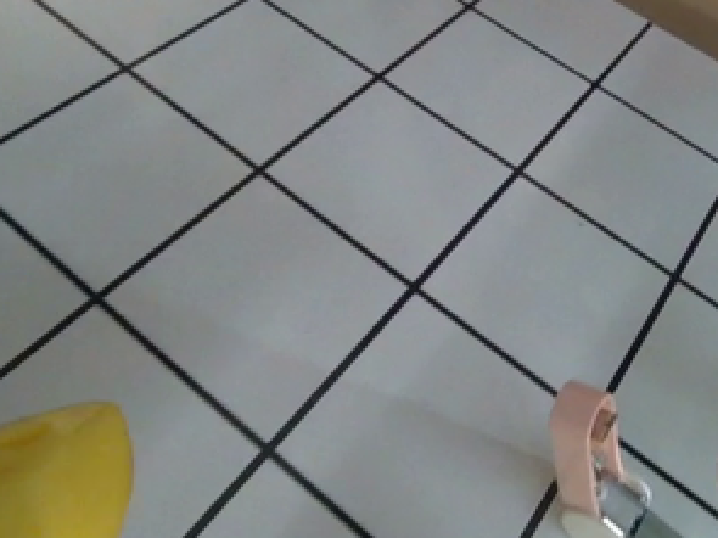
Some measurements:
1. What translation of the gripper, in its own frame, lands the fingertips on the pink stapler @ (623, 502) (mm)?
77 millimetres right, 161 millimetres down, 121 millimetres forward.
